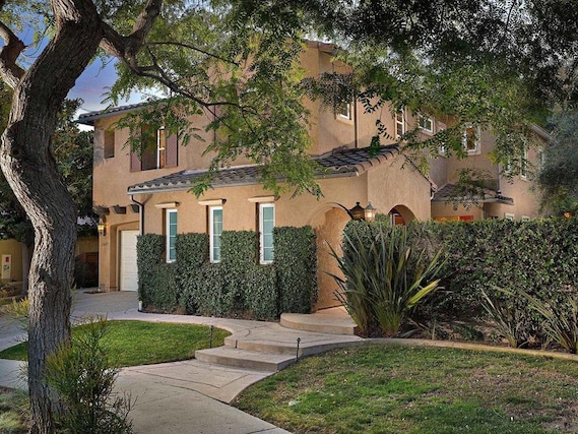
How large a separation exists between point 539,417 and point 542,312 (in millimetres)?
3042

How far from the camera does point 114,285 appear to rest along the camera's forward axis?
2170 centimetres

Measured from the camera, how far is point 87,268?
2473cm

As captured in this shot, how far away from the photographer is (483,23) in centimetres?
510

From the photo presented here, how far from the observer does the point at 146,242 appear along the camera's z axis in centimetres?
1629

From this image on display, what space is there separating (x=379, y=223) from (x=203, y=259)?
576 centimetres

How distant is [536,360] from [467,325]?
1699 mm

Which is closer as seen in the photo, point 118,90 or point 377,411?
point 377,411

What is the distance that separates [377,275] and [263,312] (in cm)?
409

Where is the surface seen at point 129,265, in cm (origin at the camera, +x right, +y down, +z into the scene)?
(-631, 193, 2163)

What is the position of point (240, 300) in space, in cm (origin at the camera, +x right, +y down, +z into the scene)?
(-124, 212, 1386)

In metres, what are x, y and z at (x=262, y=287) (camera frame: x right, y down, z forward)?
(-0.64, 1.71, 13.25)

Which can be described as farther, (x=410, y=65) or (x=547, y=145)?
(x=547, y=145)

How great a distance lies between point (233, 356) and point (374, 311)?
9.00 feet

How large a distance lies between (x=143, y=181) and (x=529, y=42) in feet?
54.1

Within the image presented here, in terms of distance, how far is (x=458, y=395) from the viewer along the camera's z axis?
6.33 metres

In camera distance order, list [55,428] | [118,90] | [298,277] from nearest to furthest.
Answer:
[55,428], [118,90], [298,277]

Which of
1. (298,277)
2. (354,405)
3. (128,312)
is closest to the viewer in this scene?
(354,405)

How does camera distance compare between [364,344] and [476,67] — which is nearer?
[476,67]

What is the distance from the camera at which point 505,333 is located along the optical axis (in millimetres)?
8613

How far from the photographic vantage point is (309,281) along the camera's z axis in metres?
12.8

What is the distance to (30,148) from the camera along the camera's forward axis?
537 centimetres

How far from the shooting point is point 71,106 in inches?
841
